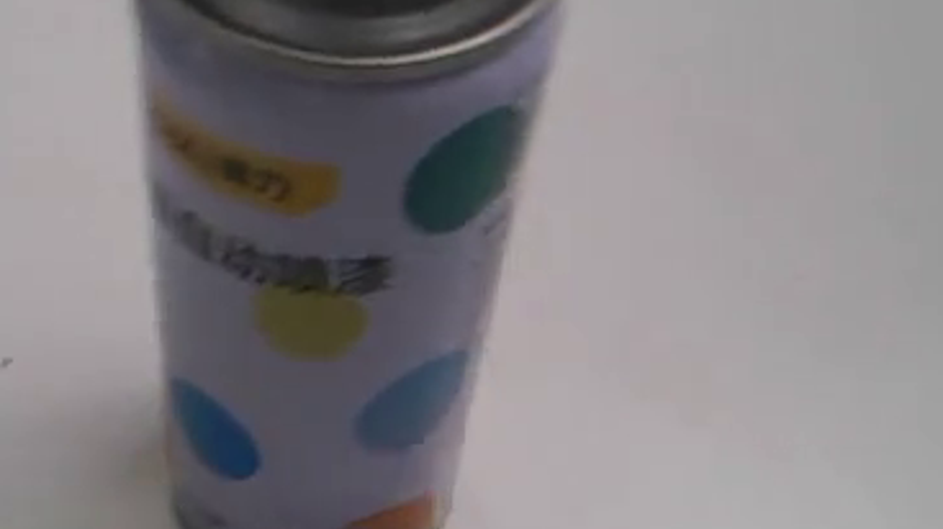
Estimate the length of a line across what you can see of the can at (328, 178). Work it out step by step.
Real size ≈ 5.3 cm
Opposite edges: (147, 178), (517, 178)
Size in the image = 517 − 147 = 370 px
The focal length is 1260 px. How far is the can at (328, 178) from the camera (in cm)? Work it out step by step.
Depth = focal length × real size ÷ size in the image = 1260 × 5.3 ÷ 370 = 18.0 cm
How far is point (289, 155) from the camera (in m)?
0.16
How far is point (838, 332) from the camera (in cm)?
29.9
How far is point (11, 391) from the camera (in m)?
0.28
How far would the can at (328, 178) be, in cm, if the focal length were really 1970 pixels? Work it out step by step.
Depth = focal length × real size ÷ size in the image = 1970 × 5.3 ÷ 370 = 28.2 cm
